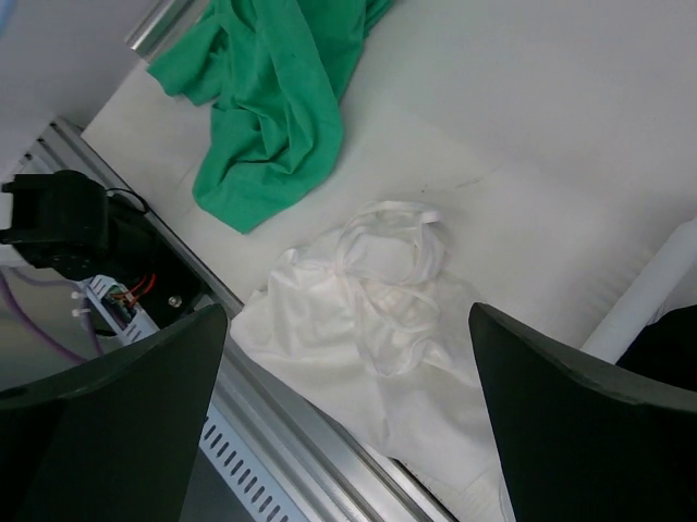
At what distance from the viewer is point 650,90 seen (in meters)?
0.366

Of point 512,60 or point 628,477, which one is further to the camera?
point 512,60

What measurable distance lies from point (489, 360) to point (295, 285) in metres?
0.306

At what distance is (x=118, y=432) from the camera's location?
0.084 meters

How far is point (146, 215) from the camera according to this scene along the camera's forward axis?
509 mm

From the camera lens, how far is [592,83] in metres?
0.383

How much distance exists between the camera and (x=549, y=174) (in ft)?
1.227

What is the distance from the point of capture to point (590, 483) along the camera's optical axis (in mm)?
76

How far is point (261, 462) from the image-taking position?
0.389 m

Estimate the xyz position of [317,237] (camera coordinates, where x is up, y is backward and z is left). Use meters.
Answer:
(0.028, -0.409, 0.031)

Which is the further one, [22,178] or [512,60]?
[512,60]

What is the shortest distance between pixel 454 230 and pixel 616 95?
0.608ft

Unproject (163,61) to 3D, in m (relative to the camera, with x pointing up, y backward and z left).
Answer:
(0.254, -0.521, 0.230)

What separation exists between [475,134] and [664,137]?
0.154 meters

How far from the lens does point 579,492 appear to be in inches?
3.16

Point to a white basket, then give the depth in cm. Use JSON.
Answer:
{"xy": [653, 294], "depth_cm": 23.6}

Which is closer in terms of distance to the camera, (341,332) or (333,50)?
(341,332)

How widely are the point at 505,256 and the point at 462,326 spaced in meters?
0.072
